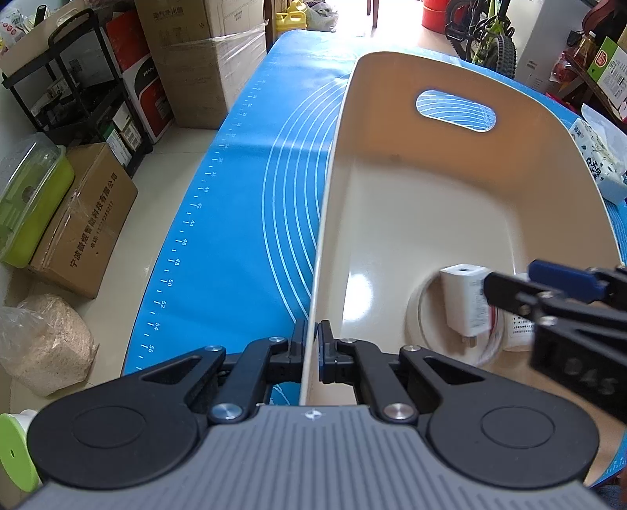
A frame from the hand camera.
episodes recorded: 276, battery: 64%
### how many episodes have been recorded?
276 episodes

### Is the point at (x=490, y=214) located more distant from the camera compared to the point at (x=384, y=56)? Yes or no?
Yes

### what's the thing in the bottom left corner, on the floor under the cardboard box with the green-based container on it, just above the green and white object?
a clear plastic bag of something pale and grainy

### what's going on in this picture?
a black gripper is held over a beige plastic bin with a white charger and cable in it, on a table covered by a blue mat, with boxes and other household stuff around.

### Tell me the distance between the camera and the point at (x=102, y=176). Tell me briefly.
Estimated at 64.3 centimetres.

